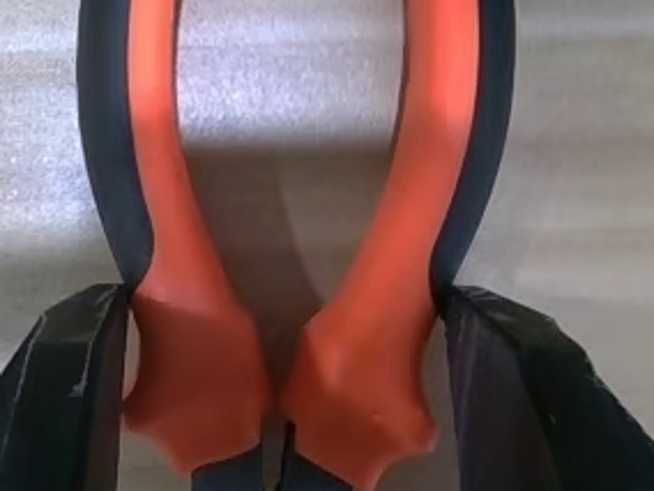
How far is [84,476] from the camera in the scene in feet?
0.28

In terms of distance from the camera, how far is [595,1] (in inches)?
5.51

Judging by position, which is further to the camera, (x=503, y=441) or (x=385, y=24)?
(x=385, y=24)

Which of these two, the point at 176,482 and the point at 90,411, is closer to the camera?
the point at 90,411

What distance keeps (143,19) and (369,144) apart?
0.04 m

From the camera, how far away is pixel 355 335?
12.0cm

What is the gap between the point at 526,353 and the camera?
0.10 meters

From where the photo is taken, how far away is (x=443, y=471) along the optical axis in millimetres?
139

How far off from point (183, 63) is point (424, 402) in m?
0.06

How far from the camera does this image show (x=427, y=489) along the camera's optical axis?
0.14 meters

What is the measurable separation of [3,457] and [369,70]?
0.258 ft

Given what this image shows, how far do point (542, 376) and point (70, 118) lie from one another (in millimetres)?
75

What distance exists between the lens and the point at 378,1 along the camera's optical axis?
13.7cm

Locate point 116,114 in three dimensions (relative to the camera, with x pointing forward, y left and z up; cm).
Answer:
(11.7, 2.8, 1.7)

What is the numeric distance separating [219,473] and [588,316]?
59mm

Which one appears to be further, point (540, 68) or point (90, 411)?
point (540, 68)

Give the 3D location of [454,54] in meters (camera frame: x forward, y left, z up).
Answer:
(0.127, -0.017, 0.026)

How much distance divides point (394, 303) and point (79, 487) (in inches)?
2.05

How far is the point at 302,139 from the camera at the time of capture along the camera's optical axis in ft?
0.45

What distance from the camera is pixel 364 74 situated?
136mm

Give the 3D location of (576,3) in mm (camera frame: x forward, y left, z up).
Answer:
(140, -36, 35)
